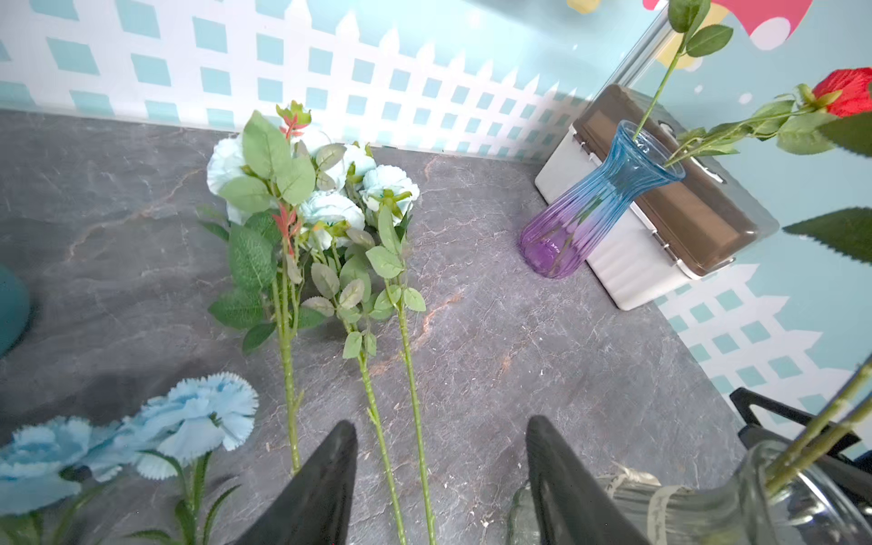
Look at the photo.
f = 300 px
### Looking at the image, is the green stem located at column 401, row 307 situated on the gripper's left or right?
left

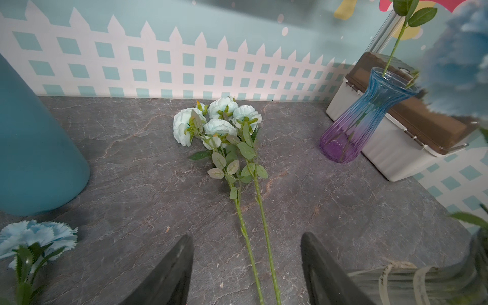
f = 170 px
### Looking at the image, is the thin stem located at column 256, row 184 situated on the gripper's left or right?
right

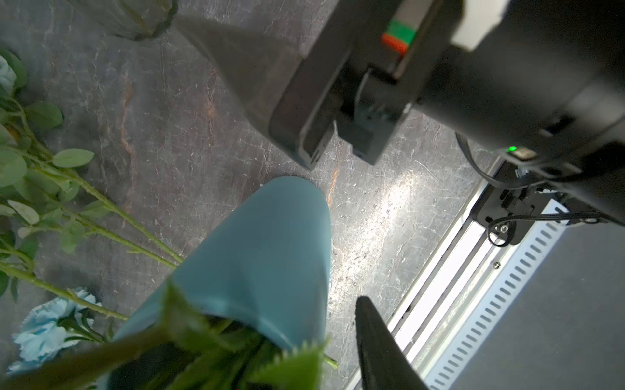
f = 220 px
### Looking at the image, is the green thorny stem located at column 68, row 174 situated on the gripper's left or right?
left

